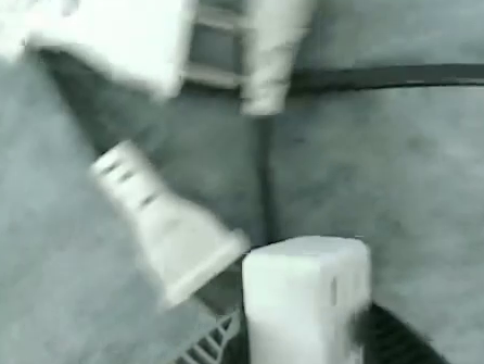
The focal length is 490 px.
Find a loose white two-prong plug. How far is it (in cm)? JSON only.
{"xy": [173, 231], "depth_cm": 12.8}
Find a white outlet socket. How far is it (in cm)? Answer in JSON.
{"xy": [308, 356], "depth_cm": 11.0}
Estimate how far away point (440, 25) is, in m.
0.123
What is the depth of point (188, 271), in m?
0.130
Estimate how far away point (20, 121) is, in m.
0.120
